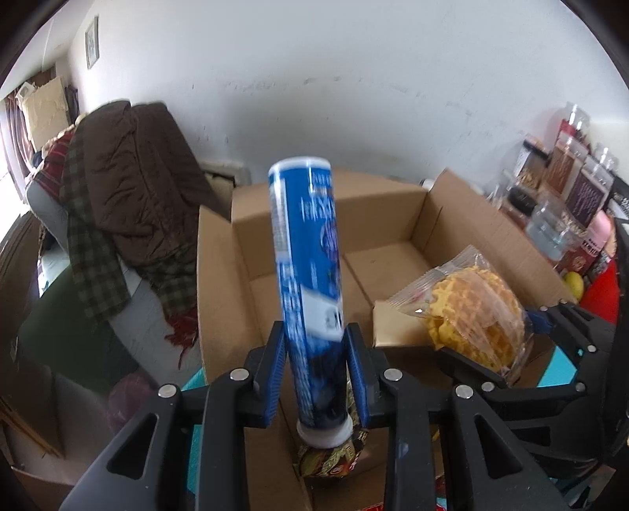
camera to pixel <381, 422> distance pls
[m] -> 0.065m
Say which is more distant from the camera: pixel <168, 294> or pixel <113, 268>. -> pixel <168, 294>
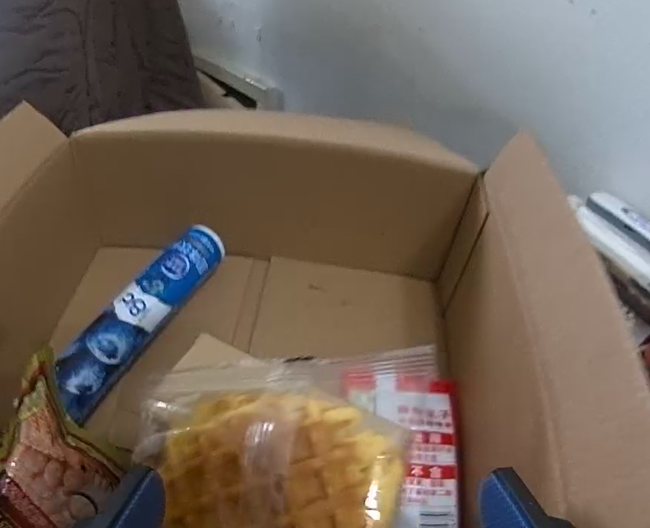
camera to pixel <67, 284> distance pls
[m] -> 0.249m
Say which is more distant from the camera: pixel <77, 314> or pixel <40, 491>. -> pixel <77, 314>
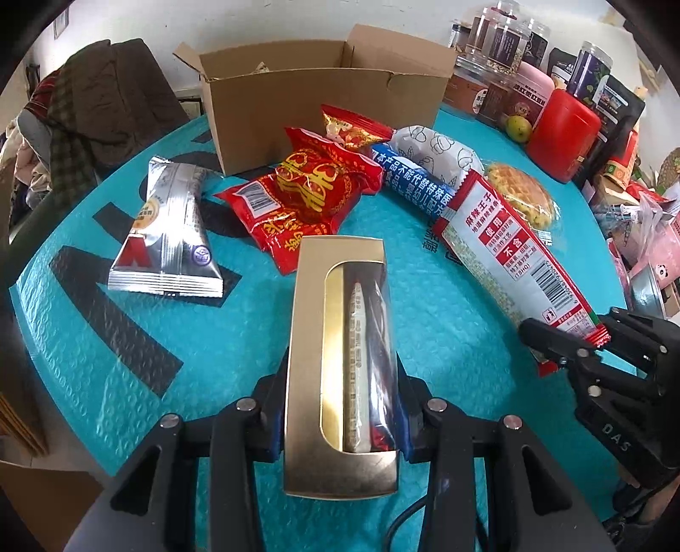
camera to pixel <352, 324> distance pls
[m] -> 0.090m
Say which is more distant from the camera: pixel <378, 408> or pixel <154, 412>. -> pixel <154, 412>
